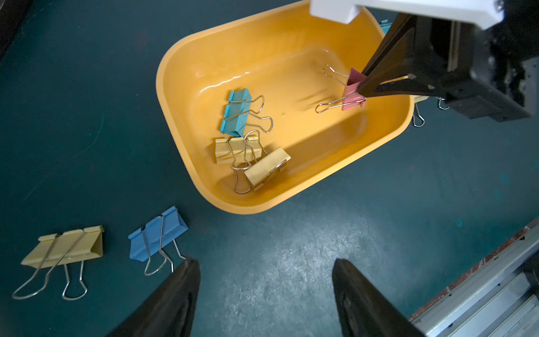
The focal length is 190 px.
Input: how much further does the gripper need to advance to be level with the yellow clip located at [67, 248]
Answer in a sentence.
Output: The yellow clip located at [67, 248] is 0.060 meters ahead.
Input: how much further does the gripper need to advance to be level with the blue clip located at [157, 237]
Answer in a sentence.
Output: The blue clip located at [157, 237] is 0.074 meters ahead.
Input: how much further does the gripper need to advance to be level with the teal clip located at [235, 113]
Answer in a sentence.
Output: The teal clip located at [235, 113] is 0.162 meters ahead.
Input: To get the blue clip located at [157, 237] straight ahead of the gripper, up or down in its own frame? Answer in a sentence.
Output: To aim directly at the blue clip located at [157, 237], the end effector must shift, in its own frame, down.
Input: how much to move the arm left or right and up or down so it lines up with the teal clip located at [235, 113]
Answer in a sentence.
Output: Move 0.036 meters left and 0.037 meters up to align with the teal clip located at [235, 113].
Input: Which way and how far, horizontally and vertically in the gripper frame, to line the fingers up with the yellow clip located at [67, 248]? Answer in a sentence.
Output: The alignment correction needed for the yellow clip located at [67, 248] in gripper coordinates is 0.184 meters left and 0.056 meters down.
